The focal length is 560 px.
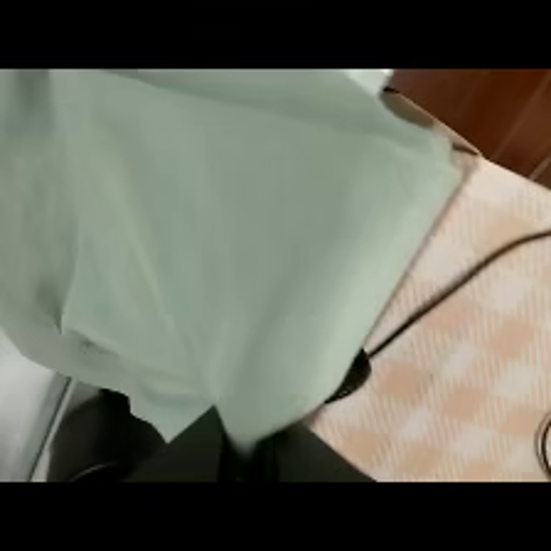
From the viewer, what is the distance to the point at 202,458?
144 millimetres

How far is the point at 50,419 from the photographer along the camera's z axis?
1.340ft

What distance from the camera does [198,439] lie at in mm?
156

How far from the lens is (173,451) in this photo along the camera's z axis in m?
0.147
